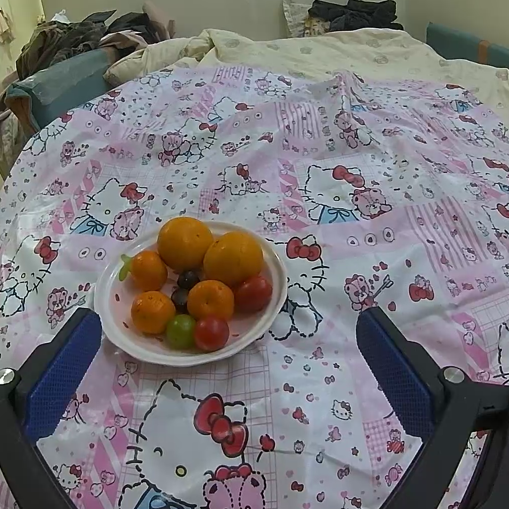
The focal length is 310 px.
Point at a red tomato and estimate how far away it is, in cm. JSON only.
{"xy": [211, 333], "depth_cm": 24.8}
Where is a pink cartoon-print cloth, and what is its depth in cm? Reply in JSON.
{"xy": [398, 197], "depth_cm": 35.3}
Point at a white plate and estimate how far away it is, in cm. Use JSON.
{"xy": [113, 297], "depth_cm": 30.7}
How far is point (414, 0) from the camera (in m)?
1.170
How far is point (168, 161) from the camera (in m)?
0.524
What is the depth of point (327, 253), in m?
0.326
